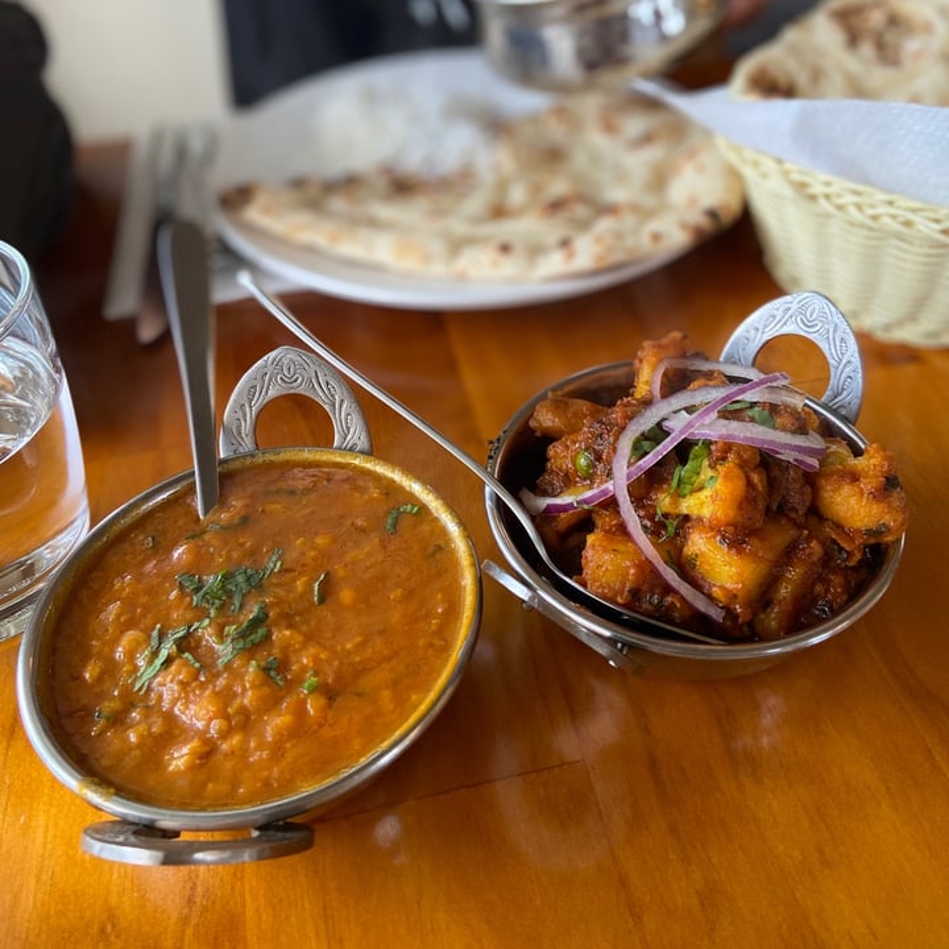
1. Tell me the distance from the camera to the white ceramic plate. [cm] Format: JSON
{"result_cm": 74.8}
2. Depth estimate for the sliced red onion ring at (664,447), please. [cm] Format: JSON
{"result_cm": 45.5}
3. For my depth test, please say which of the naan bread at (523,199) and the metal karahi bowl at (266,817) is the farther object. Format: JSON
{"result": "naan bread"}
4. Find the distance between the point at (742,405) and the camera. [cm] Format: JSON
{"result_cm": 46.6}
